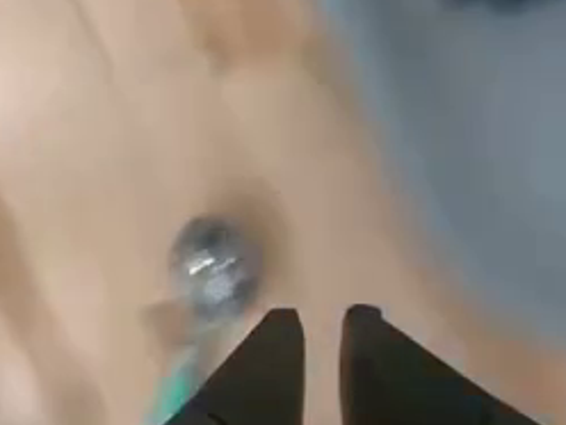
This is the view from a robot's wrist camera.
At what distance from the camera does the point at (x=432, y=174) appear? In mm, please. 236 mm
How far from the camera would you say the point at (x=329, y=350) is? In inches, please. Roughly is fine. 12 in
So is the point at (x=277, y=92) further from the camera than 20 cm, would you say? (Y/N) Y
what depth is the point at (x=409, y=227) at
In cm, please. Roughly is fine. 27 cm
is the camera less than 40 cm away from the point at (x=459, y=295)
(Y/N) Y
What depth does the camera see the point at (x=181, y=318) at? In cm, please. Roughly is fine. 32 cm
